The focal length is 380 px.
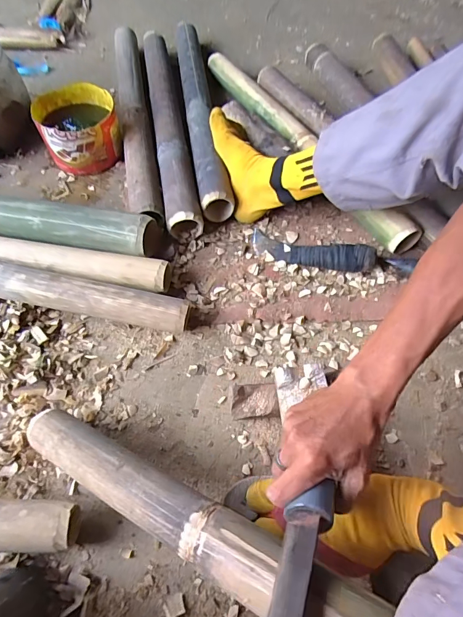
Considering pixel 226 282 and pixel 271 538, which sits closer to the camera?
pixel 271 538

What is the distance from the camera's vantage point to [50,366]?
53.8cm

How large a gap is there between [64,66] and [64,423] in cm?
93.4

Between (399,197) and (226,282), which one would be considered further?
(226,282)

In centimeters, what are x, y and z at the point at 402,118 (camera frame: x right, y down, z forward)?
(18.7, -20.8, 41.6)

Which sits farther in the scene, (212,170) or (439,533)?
(212,170)

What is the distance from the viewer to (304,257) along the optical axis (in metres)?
0.617

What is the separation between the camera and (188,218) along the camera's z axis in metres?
0.615

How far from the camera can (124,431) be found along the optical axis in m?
0.512

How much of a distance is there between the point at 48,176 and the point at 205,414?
22.29 inches

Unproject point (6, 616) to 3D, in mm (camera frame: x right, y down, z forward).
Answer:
(-204, 280, 345)

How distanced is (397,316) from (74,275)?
17.89 inches

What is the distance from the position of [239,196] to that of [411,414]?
0.435 meters

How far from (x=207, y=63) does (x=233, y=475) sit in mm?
909

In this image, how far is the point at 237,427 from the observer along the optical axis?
0.516 m

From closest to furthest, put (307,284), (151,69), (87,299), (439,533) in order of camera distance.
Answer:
1. (439,533)
2. (87,299)
3. (307,284)
4. (151,69)

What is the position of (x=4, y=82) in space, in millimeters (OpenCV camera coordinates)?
(-421, -420, 705)

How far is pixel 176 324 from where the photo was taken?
54.5 centimetres

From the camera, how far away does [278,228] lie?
674 mm

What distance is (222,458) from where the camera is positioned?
0.497 meters

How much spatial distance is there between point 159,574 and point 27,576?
14.0 centimetres

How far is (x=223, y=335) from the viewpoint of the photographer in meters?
0.582

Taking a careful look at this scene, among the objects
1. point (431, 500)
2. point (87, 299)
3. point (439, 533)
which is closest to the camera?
point (439, 533)
